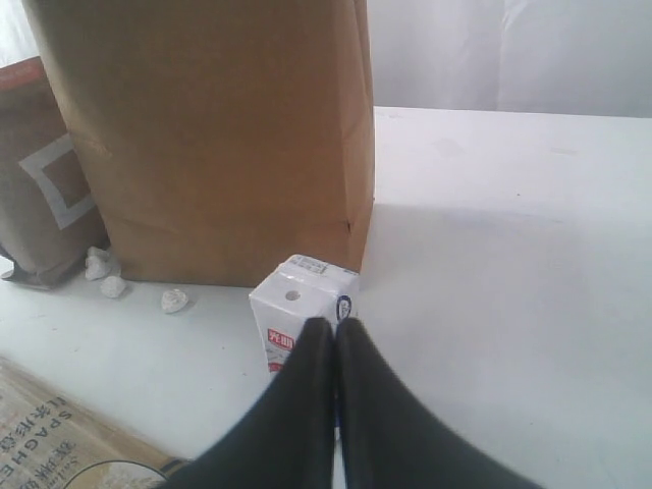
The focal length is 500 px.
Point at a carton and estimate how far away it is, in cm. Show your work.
Position in the image: (296, 307)
Edge pixels: (259, 333), (343, 269)
Span in the image = sqrt((343 - 259)**2 + (333 - 269)**2) = 106 px
Physical span ~ 6.0 cm
Distance = focal length * physical span / span in the image = 500 * 6.0 / 106 = 28.3 cm
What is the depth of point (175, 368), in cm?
36.1
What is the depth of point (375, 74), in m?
0.812
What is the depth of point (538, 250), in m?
0.434
